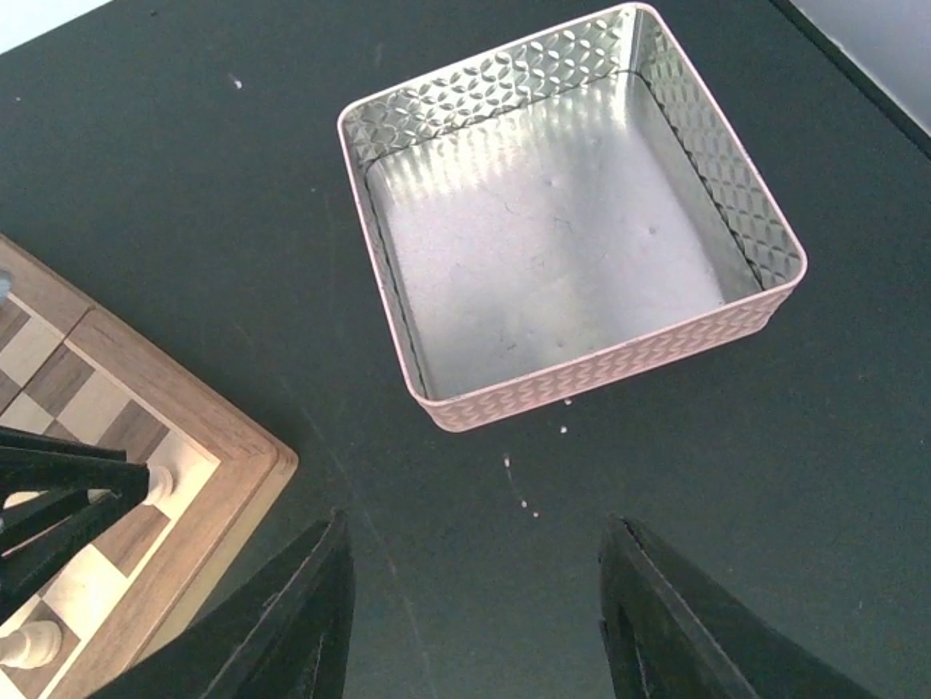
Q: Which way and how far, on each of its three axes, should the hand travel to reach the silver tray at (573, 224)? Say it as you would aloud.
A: Right five centimetres, up zero centimetres, forward twenty-three centimetres
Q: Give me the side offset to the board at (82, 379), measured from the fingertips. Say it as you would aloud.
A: Left twenty centimetres
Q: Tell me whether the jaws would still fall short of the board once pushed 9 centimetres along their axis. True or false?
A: True
